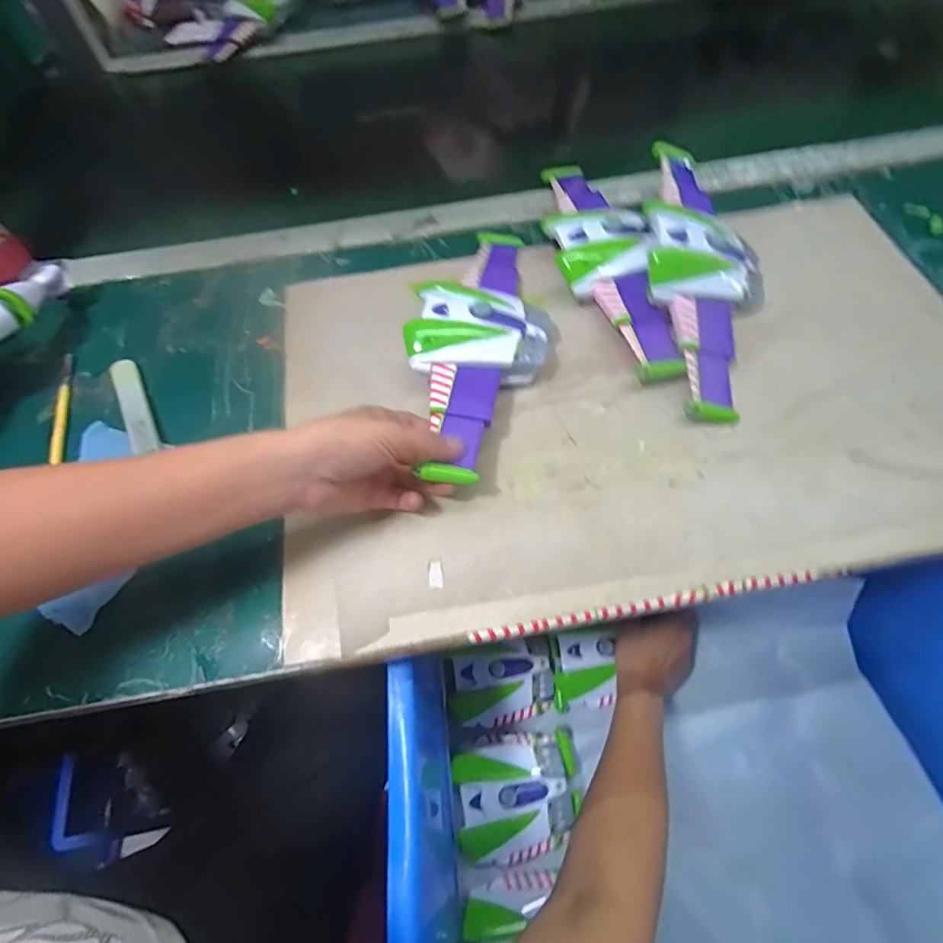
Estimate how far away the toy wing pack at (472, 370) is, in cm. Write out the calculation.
Edge pixels: (514, 237), (423, 480)
Physical span ≈ 21.0 cm
Span in the image = sqrt((514 - 423)^2 + (480 - 237)^2) = 259 px
Focal length ≈ 510 px
Distance from the camera = focal length * physical span / span in the image = 510 * 21.0 / 259 = 41.4 cm
